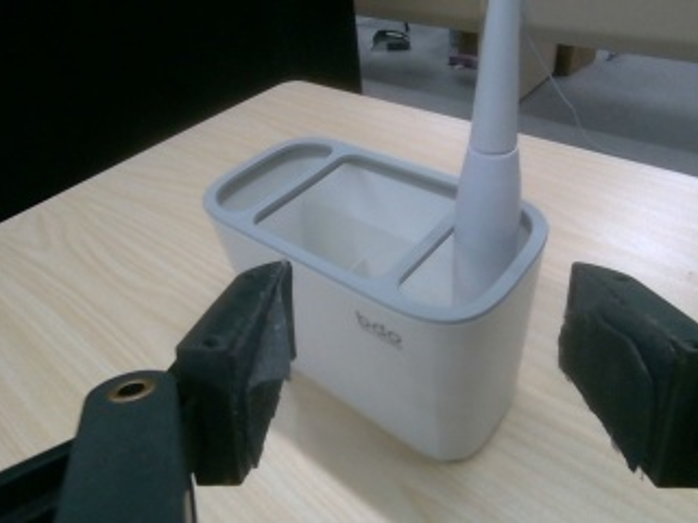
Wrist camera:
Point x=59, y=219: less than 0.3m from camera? nope
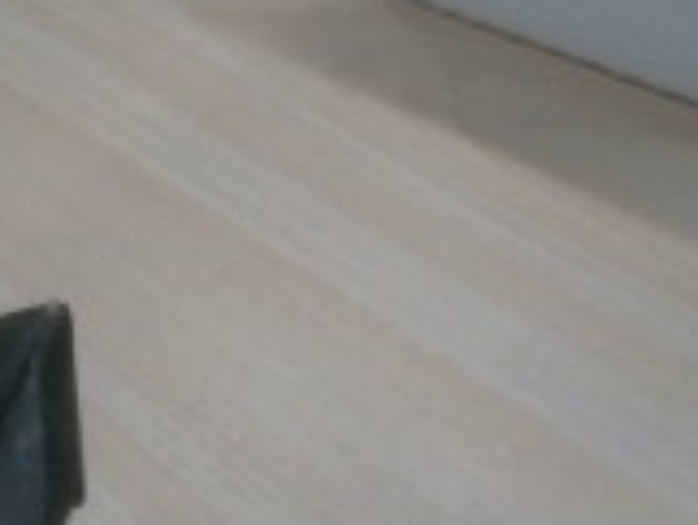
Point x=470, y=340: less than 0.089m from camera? nope
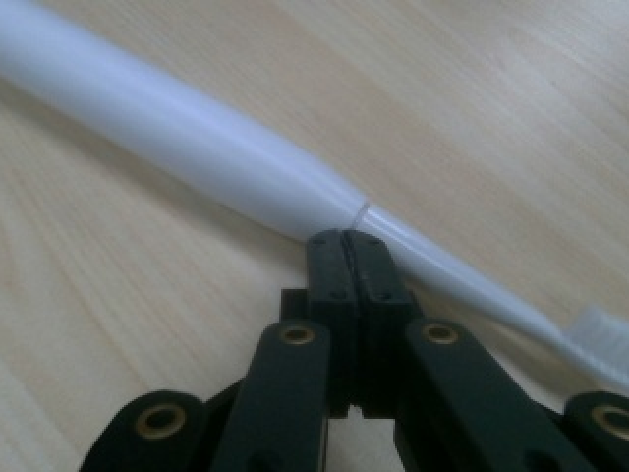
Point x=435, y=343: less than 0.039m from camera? nope
